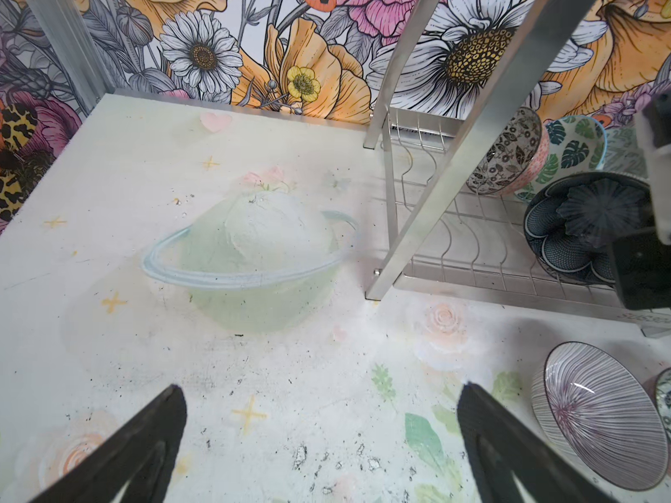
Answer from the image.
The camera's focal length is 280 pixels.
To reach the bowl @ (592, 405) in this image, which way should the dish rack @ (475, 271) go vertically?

down

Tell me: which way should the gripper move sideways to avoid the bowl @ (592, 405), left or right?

left

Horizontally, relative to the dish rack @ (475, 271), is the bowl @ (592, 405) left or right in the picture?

right

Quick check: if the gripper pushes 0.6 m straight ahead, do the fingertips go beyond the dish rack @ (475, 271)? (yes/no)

yes

